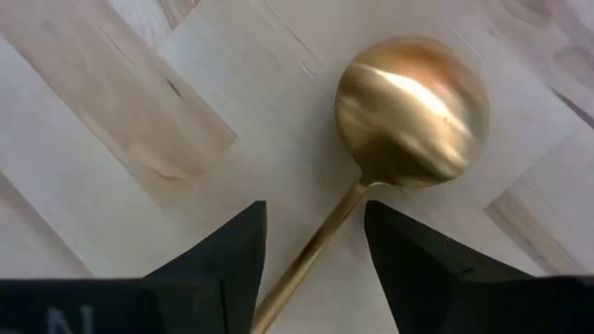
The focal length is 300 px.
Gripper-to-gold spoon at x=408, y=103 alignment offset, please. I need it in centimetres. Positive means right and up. 2.2, 4.2
